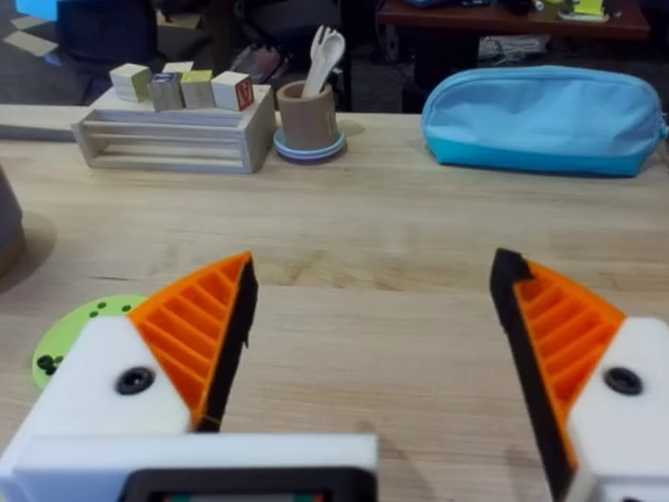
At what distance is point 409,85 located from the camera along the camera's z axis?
1521 millimetres

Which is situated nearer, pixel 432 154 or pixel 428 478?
pixel 428 478

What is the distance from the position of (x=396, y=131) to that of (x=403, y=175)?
0.318ft

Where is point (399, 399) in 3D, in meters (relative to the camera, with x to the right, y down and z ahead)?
(0.042, 0.095, 0.325)

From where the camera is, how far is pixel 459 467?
0.946ft

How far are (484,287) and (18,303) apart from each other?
36.2cm

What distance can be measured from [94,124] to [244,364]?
0.34m

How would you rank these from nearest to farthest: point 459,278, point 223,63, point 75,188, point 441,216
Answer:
point 459,278 < point 441,216 < point 75,188 < point 223,63

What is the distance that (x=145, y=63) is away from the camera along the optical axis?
197.3 cm

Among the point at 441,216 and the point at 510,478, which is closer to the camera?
the point at 510,478

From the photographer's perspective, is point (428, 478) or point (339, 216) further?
point (339, 216)

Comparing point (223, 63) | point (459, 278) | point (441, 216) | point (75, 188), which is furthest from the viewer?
point (223, 63)

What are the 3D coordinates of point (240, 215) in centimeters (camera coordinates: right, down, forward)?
(-8.8, -3.4, 48.6)

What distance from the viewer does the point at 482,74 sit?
19.14 inches

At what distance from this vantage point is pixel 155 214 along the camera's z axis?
49.4 cm

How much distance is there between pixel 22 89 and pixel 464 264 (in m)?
3.46

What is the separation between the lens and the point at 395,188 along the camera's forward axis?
506 millimetres

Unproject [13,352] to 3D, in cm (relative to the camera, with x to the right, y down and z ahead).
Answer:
(-22.5, 7.1, 37.4)

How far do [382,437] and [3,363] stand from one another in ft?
0.87

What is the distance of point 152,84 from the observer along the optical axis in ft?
1.74

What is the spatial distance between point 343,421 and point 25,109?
0.63 m

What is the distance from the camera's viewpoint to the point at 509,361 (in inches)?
13.42

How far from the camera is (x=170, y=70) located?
55.6cm
